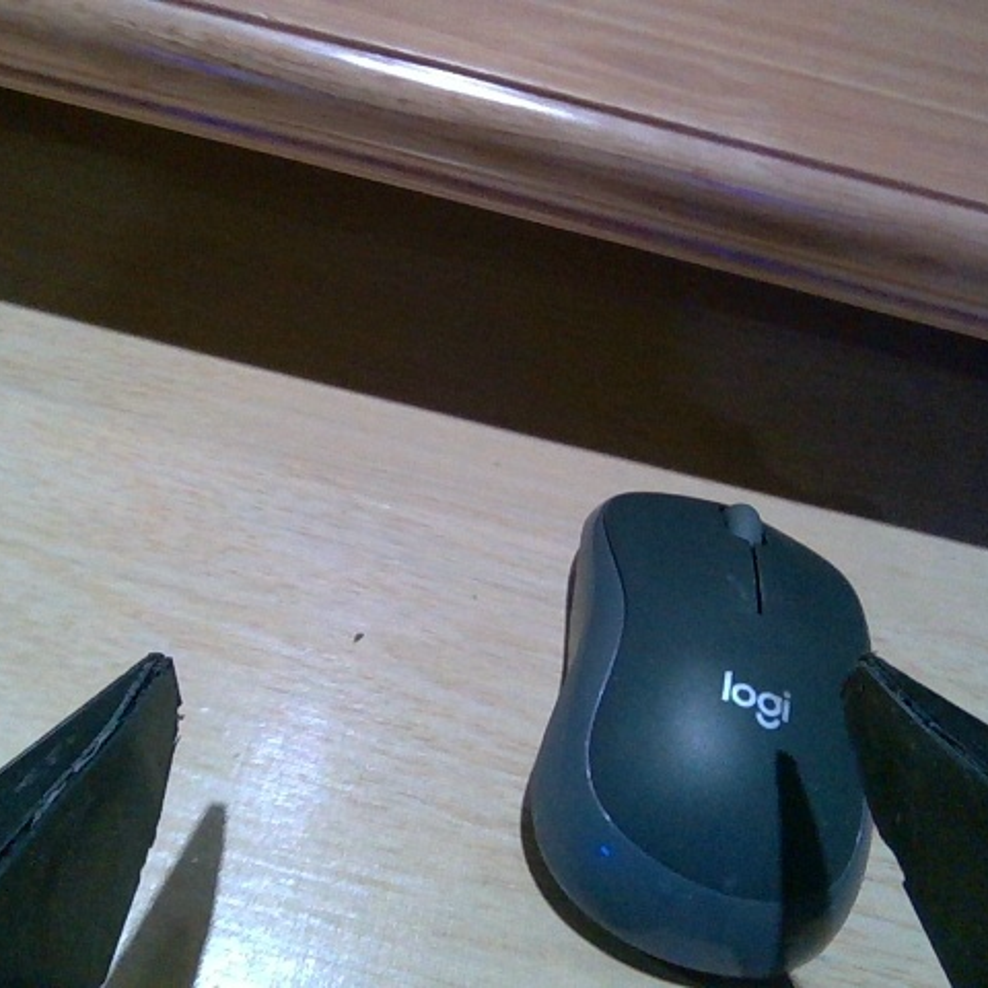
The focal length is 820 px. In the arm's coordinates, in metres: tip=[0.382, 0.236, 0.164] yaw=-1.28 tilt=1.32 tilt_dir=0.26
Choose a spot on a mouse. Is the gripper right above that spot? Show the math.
Mouse: pixel (698, 818)
Spot straight below the gripper: (439, 864)
Error right in the picture ≈ 0.035 m
Error up in the picture ≈ -0.001 m
Picture right, in the arm's axes = (cos(yaw), sin(yaw)) = (cos(-1.28), sin(-1.28)) = (0.287, -0.958)
Picture up, in the arm's axes = (-sin(yaw), cos(yaw)) = (0.958, 0.287)
Move = error right · picture right + error up · picture up = 0.035 · (0.287, -0.958) + (-0.001) · (0.958, 0.287) = (0.009, -0.034) m
Goal = tip + move = (0.382, 0.236) + (0.009, -0.034) = (0.391, 0.202) m
Distance to move = √(0.009² + (-0.034)²) = 0.035 m
Lined up (within 0.02 m)? 0.035 ≥ 0.02, so no
